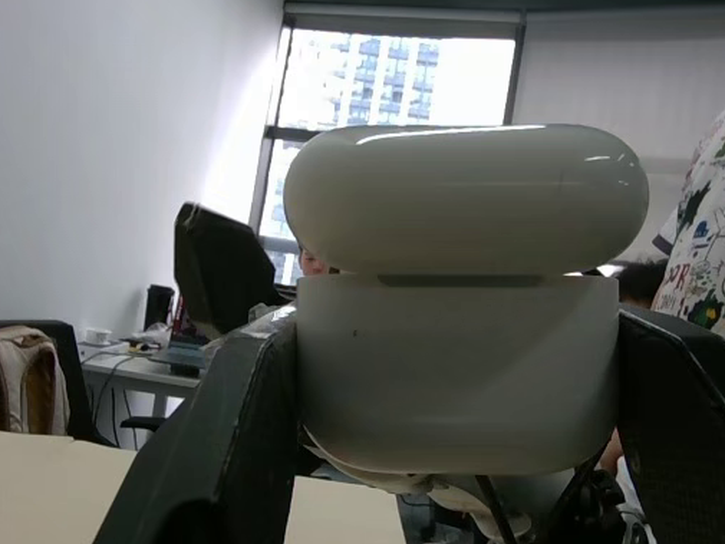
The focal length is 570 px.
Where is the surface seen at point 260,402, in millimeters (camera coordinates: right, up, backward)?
(-13, -17, -74)

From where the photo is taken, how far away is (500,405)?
8.4 cm

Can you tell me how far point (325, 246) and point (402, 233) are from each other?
1.2 centimetres

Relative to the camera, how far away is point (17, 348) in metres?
1.011

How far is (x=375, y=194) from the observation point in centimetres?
7.9

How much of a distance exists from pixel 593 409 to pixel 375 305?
0.037 metres

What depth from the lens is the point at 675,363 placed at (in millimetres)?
73

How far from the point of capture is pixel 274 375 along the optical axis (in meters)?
0.082

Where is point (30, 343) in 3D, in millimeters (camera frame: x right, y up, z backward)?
(-593, -129, -1024)

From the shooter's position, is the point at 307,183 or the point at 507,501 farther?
the point at 507,501

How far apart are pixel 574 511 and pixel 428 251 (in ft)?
0.812

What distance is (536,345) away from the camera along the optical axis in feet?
0.278

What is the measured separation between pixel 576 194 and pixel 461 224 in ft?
0.055

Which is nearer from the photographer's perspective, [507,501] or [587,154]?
[587,154]

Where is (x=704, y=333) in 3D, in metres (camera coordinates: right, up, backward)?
(0.047, -0.009, -0.076)

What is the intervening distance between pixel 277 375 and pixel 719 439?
2.27 inches

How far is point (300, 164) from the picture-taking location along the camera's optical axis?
0.084m

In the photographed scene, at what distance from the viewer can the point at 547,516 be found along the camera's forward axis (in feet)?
0.893

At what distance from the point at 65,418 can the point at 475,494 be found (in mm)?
1119

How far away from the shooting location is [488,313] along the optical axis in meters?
0.086
